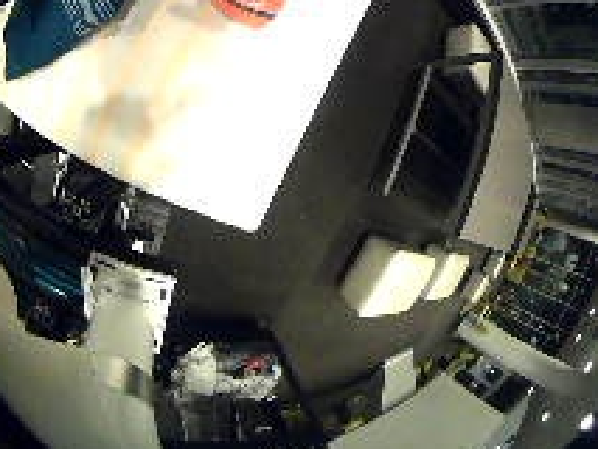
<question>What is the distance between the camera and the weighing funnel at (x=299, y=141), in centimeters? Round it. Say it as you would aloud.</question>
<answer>weighing funnel not visible</answer>
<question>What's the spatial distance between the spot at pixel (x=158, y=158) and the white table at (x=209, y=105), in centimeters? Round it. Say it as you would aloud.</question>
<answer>eleven centimetres</answer>
